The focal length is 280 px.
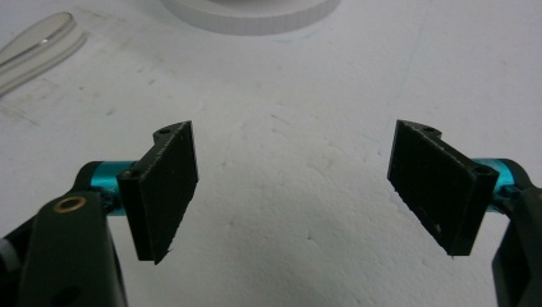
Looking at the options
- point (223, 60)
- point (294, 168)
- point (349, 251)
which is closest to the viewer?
point (349, 251)

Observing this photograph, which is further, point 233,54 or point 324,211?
point 233,54

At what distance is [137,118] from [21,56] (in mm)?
85

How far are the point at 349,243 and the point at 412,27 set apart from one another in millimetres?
183

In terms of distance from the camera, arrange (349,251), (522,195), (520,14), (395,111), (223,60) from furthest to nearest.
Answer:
(520,14) → (223,60) → (395,111) → (349,251) → (522,195)

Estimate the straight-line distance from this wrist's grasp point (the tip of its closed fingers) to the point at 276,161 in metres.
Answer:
0.039

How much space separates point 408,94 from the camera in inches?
7.05

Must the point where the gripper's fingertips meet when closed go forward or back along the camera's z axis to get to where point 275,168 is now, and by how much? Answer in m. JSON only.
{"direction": "forward", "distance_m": 0.036}

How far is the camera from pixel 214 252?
0.125 m

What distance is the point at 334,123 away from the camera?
165 mm

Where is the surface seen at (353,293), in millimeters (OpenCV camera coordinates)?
(35, 60, 117)

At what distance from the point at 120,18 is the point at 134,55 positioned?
0.160 ft

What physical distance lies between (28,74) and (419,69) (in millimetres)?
263

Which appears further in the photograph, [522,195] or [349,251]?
[349,251]

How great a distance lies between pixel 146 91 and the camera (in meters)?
0.176

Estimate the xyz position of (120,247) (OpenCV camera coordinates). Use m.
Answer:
(-0.068, 0.043, 0.125)

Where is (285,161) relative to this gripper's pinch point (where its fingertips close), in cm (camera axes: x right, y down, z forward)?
(-0.1, -0.2, 3.9)

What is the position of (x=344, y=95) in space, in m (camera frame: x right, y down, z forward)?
(0.047, -0.037, 0.177)

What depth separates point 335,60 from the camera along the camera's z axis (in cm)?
19.5

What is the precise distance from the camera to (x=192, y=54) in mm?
195

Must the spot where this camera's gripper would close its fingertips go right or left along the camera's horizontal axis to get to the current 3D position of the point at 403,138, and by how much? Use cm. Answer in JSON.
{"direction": "right", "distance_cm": 3.8}

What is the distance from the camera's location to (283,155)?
0.153 m

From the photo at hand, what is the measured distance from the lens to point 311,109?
0.170 metres

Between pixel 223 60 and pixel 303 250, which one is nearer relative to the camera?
pixel 303 250

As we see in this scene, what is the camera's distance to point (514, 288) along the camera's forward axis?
0.059m

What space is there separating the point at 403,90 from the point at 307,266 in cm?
12.9

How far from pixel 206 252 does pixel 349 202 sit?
0.238ft
